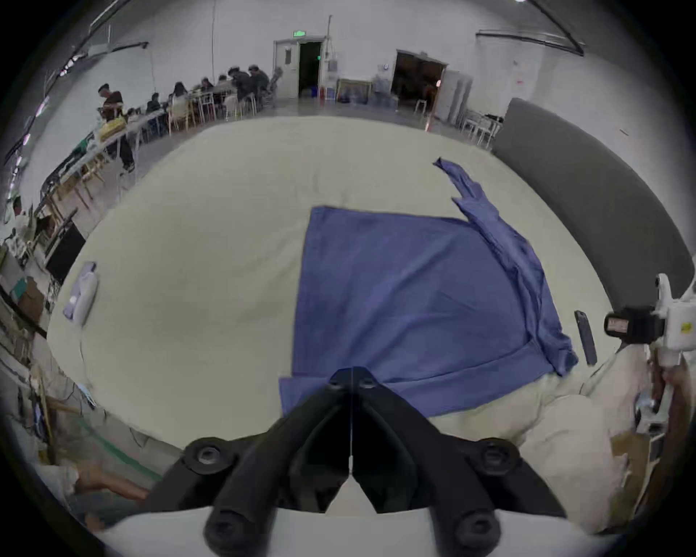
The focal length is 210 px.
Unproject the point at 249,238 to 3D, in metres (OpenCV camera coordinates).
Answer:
(-0.174, -0.071, 0.333)

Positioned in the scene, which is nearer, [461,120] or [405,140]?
[405,140]

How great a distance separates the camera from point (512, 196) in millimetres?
625

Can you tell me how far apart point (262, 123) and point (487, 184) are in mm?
1125

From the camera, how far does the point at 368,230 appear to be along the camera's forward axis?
37.1 cm

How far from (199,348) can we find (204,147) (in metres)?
0.88

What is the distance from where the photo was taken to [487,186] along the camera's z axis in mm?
623

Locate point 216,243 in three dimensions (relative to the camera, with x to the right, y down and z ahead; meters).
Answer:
(-0.236, -0.064, 0.319)

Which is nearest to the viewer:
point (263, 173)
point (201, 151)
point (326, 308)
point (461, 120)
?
point (326, 308)

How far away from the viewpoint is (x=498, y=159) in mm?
1022

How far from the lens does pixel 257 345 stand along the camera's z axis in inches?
9.11

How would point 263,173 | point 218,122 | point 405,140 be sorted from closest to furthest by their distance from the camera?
point 263,173 < point 405,140 < point 218,122

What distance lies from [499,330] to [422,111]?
26.550 ft

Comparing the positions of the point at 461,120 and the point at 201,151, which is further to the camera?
the point at 461,120

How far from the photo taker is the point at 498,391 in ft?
0.70

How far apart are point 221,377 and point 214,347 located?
0.04m

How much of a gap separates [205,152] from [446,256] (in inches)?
35.78

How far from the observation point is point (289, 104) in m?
4.00

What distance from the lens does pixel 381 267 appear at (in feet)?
1.05

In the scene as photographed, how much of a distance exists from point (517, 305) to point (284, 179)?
586 mm

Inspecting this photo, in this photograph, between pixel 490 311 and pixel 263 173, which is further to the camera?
pixel 263 173

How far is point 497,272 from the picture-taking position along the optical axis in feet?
1.14

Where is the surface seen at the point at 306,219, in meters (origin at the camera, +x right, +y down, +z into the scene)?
(-0.078, -0.113, 0.373)
